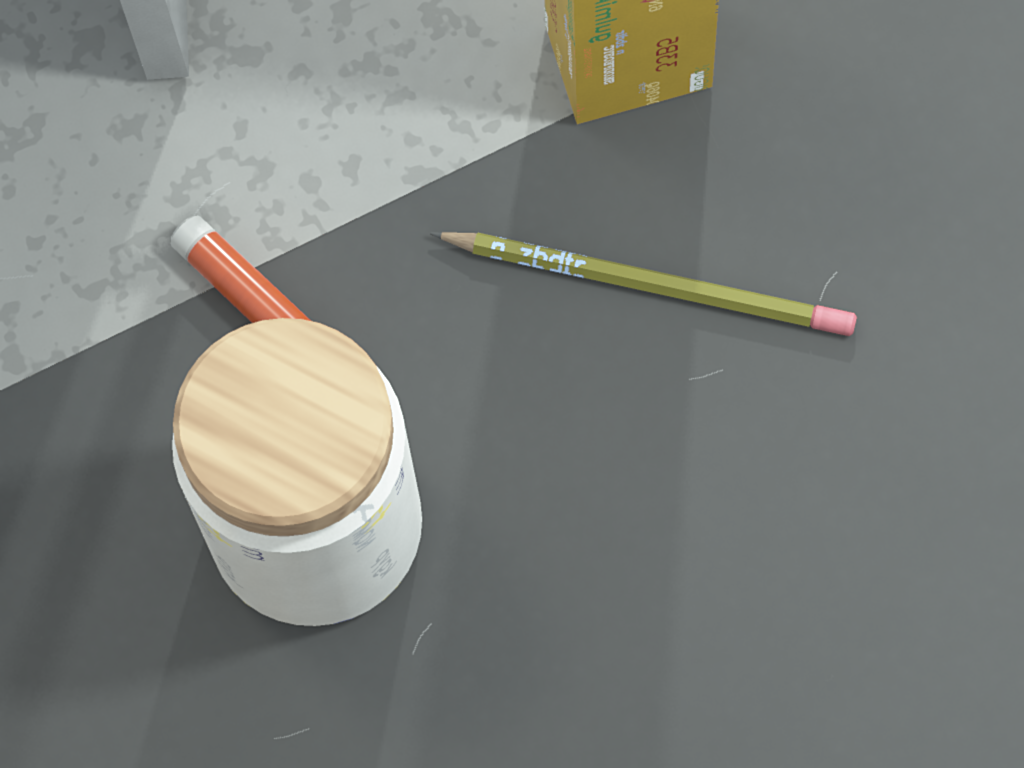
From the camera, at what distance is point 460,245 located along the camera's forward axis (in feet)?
3.220

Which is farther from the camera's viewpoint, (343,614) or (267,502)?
(343,614)

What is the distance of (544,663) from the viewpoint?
3.083 feet

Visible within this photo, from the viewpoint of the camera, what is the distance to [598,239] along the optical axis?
986 millimetres

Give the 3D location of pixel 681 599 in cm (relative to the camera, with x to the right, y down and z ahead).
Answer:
(5.3, 6.7, 94.5)

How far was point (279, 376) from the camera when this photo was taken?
0.858 m

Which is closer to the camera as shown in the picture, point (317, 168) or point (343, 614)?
point (343, 614)

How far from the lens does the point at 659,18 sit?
3.087ft

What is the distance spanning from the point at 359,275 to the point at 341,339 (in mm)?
125

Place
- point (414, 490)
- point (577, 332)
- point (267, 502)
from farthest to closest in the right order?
point (577, 332), point (414, 490), point (267, 502)

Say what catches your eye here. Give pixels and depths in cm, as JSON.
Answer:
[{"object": "pencil", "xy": [654, 281], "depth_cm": 97.3}]

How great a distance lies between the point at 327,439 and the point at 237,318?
0.139 meters

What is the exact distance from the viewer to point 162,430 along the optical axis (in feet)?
3.179

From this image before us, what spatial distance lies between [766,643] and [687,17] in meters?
0.197

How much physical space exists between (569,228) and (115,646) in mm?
200

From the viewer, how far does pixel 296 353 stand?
86.0 cm

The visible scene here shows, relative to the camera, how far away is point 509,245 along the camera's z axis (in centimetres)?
97.8

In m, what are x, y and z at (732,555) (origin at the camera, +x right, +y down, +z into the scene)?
(0.069, 0.054, 0.949)
